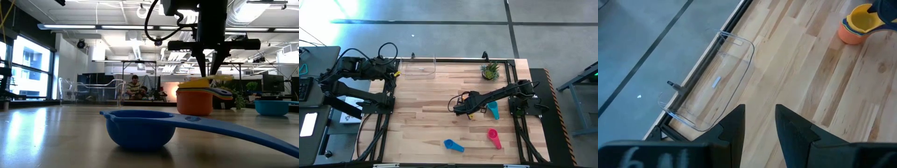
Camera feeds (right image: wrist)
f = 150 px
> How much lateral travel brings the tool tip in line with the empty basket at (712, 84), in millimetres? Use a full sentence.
The off-center distance of the empty basket at (712, 84) from the gripper centerline is 126 millimetres left.
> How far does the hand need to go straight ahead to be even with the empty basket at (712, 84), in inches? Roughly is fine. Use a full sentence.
The gripper's remaining advance to be level with the empty basket at (712, 84) is 14 inches.
